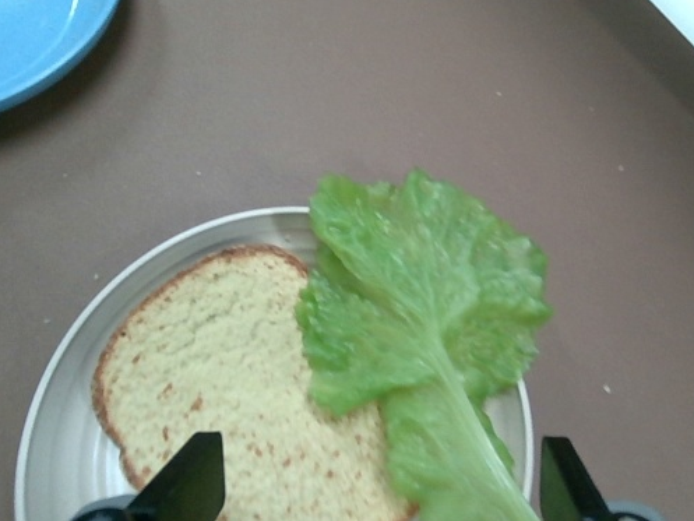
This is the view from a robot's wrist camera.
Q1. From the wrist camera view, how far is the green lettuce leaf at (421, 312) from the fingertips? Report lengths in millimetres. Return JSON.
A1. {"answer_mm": 75}

